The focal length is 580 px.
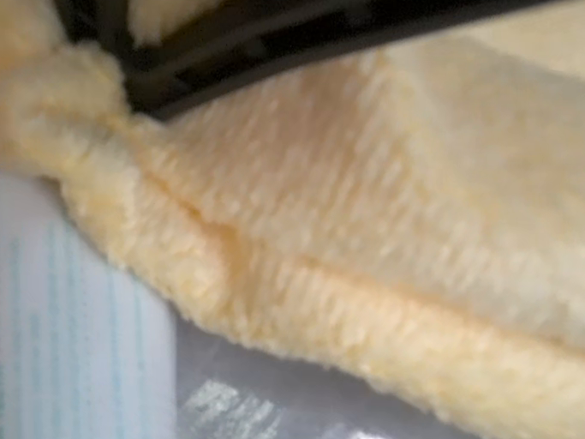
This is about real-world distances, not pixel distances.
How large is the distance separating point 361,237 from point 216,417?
4.1 centimetres

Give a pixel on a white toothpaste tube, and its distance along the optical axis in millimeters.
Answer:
(56, 387), 74 millimeters

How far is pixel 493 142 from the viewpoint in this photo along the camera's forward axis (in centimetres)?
9.3

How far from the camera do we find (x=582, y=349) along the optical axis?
0.098 m

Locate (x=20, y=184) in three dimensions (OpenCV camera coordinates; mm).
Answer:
(-41, -6, 82)

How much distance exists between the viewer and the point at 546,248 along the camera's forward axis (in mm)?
91

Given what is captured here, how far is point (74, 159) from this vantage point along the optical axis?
0.270ft

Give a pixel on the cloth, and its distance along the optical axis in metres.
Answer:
[431, 237], 0.088 metres

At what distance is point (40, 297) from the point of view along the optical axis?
77mm

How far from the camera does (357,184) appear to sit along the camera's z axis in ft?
0.290

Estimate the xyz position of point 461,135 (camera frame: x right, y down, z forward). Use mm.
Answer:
(20, -10, 92)

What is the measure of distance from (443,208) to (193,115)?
36 millimetres

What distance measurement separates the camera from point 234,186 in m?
0.090

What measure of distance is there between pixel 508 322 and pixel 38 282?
0.066 metres

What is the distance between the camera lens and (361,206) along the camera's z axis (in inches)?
3.48

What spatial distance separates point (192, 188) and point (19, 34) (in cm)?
3.4
